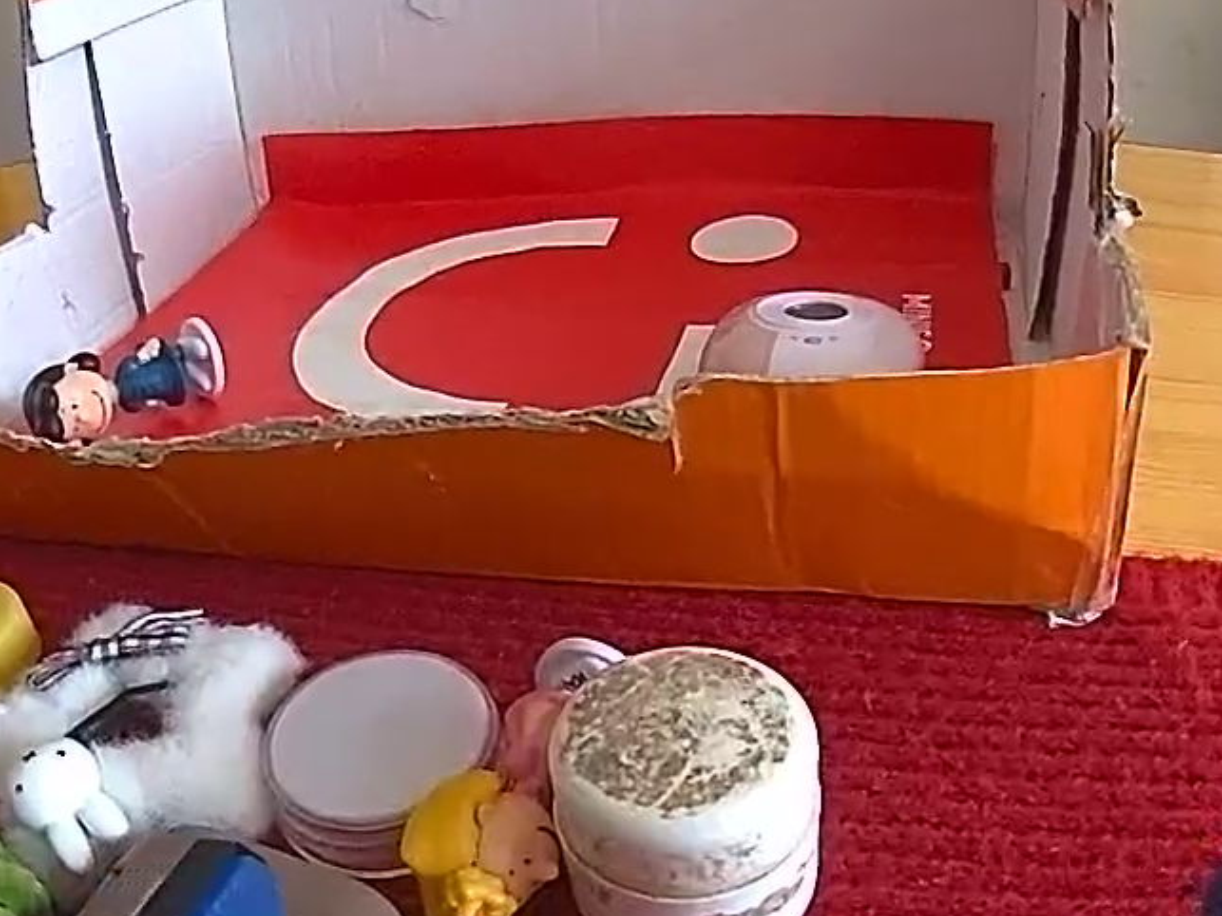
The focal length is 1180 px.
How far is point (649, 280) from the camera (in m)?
0.332
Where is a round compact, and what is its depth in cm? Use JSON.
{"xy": [367, 736], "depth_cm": 17.4}
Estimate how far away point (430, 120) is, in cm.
37.5
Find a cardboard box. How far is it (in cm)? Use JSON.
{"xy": [367, 48], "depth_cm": 36.4}
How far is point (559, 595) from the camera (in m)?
0.218
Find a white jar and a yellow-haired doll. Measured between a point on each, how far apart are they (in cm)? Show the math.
White jar: pixel (685, 761), depth ~ 14.2 cm
Yellow-haired doll: pixel (483, 846), depth ~ 15.0 cm
Offset in the image plane ~ 3.1 cm
Depth offset = 15.0 - 14.2 = 0.8 cm
Distance = sqrt(offset in the image plane**2 + depth offset**2) = sqrt(3.1**2 + 0.8**2) = 3.2 cm
